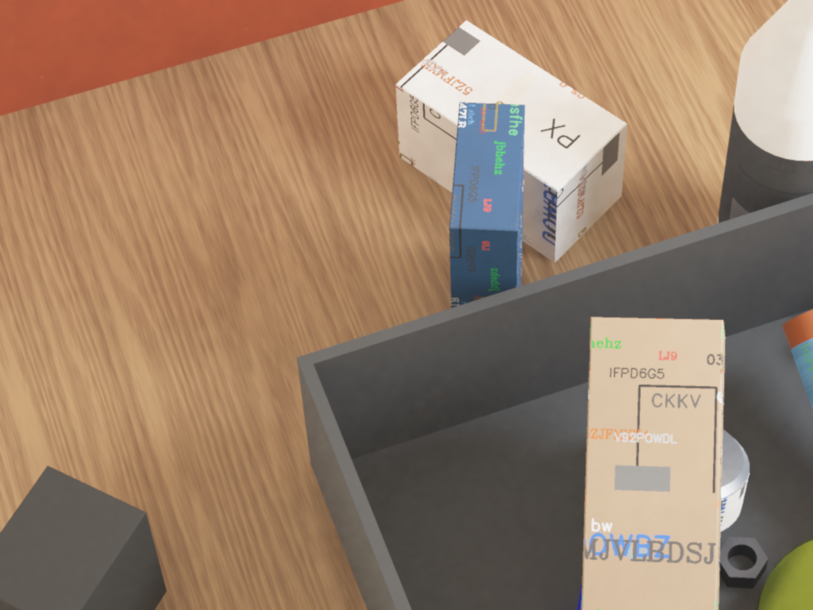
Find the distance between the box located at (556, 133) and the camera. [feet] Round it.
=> 5 feet
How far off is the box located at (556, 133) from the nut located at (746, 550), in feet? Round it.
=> 1 foot
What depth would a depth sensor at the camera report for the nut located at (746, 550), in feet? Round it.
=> 4 feet
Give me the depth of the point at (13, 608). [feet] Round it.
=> 4 feet
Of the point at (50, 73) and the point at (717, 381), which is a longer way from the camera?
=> the point at (50, 73)
